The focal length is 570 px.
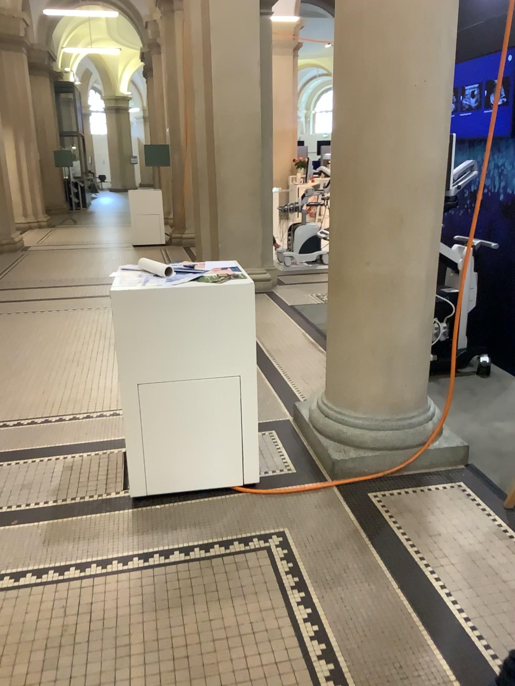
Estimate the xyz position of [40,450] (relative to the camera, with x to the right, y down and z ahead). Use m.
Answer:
(-1.19, 0.59, 3.12)

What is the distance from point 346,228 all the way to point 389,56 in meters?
0.72

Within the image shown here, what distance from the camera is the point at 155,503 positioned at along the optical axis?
2602 millimetres

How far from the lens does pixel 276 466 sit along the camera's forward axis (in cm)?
289

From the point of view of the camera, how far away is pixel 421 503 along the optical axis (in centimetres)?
258

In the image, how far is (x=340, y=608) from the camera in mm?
1988

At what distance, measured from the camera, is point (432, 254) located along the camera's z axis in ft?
8.81

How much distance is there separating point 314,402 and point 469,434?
92cm

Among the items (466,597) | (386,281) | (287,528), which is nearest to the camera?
(466,597)

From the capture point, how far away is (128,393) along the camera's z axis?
2469mm

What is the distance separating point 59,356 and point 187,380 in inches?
94.9

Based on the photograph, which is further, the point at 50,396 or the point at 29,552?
the point at 50,396

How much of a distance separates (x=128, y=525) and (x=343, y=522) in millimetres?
921

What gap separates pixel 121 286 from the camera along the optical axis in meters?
2.40

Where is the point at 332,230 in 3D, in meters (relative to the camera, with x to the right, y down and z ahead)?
(0.35, -0.52, 2.69)

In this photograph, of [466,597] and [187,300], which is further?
[187,300]

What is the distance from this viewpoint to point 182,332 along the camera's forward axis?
2439 mm

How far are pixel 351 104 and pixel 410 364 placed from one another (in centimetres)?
124

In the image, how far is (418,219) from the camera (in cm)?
259

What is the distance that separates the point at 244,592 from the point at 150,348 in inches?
40.6

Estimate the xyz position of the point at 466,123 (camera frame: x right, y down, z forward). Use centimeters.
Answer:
(92, -96, 253)

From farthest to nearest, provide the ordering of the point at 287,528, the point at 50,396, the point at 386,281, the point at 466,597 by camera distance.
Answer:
the point at 50,396
the point at 386,281
the point at 287,528
the point at 466,597

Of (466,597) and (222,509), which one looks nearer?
(466,597)
